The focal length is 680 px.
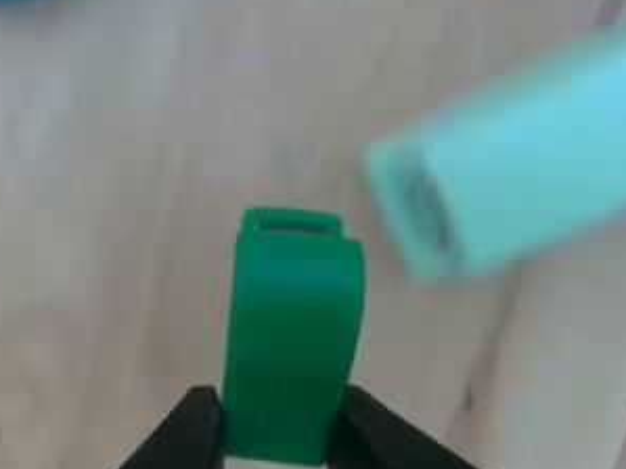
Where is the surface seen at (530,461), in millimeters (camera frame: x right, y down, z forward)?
(56, 59, 181)

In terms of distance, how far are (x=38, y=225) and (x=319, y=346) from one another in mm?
88

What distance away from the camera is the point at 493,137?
0.445 feet

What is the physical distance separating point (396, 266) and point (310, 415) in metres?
0.08

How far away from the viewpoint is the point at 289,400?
9.5 cm

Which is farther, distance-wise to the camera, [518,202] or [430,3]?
[430,3]

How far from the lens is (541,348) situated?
0.18 meters

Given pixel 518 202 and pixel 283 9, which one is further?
pixel 283 9

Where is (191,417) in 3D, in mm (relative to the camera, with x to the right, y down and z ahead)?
(-16, 25, 89)

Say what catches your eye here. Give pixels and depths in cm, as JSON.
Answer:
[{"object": "small green block", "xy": [287, 333], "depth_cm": 9.2}]

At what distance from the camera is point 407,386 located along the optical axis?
173 millimetres

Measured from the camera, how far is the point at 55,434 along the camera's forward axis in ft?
0.50

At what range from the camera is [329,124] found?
16.7cm

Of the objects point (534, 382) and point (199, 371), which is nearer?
point (199, 371)

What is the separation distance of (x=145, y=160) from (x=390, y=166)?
57mm

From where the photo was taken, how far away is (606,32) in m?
0.18

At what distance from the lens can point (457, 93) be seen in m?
0.17

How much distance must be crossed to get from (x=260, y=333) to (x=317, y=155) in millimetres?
81
